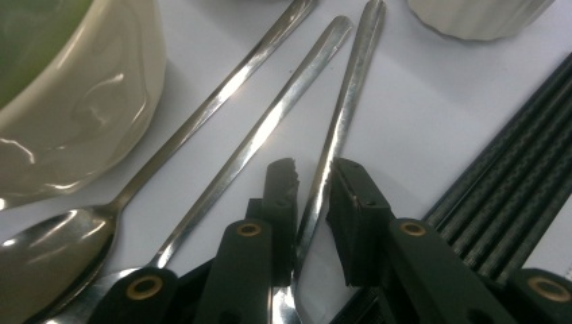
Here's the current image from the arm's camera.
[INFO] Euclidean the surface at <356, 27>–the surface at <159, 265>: 13cm
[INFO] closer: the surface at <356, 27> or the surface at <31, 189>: The surface at <31, 189>
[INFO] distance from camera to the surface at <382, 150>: 12cm
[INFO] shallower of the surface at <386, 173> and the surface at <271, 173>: The surface at <271, 173>
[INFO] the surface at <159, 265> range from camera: 11cm
